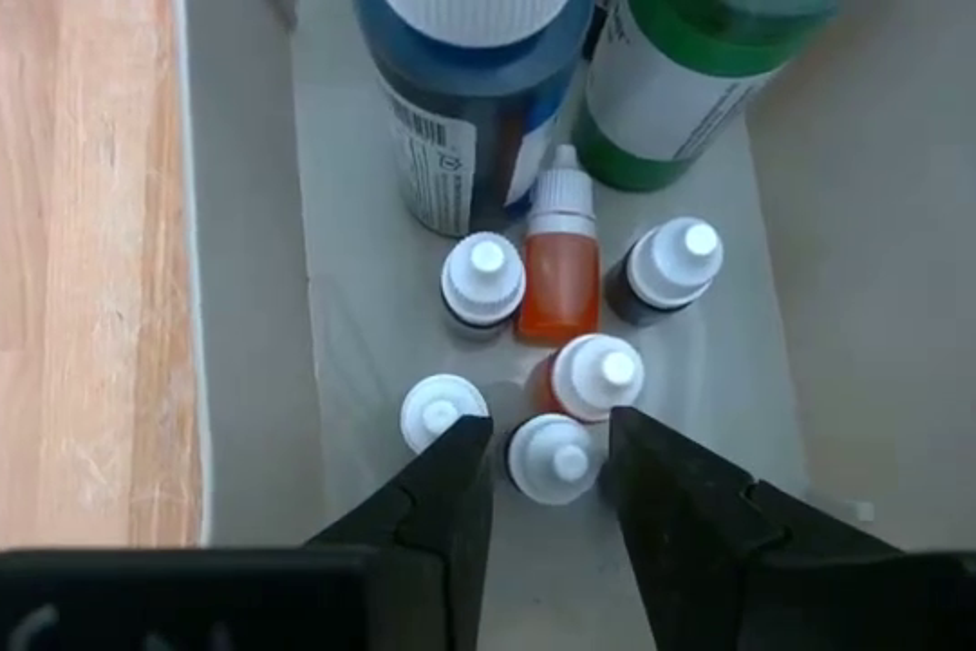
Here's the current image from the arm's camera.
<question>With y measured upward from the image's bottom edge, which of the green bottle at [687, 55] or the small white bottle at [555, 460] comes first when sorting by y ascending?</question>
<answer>the small white bottle</answer>
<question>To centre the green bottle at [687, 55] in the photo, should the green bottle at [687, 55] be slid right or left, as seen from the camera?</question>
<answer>left</answer>
